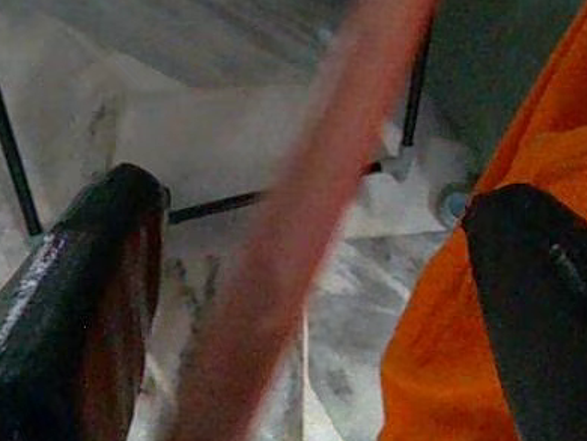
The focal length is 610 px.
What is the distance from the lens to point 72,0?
100.6cm

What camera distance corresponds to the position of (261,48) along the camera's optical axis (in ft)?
3.34

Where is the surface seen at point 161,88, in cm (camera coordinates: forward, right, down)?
(94.9, -20.8, -20.9)

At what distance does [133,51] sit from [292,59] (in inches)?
10.40

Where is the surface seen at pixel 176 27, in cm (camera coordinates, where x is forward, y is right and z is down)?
(101.5, -19.8, -32.7)

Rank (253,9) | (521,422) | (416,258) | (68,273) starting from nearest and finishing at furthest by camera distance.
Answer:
(68,273) < (521,422) < (416,258) < (253,9)

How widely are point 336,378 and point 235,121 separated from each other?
1.343 ft

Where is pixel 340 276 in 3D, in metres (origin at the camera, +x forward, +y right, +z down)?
(0.845, 0.063, 0.075)

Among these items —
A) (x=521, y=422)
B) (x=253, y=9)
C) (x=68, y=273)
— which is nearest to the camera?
(x=68, y=273)

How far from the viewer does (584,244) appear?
7.6 centimetres

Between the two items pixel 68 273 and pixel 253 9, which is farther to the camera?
pixel 253 9

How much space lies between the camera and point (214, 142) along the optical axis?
3.006ft

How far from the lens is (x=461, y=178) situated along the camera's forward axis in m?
0.95

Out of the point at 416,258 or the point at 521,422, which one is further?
the point at 416,258

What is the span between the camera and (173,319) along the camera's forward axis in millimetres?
782

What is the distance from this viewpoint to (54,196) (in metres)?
0.83

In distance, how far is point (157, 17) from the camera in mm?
1019

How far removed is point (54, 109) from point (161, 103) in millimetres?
160

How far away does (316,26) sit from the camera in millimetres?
1064

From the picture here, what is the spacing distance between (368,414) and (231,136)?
43.6cm

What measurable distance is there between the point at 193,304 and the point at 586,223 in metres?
0.74

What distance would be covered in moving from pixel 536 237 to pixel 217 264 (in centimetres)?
76.1
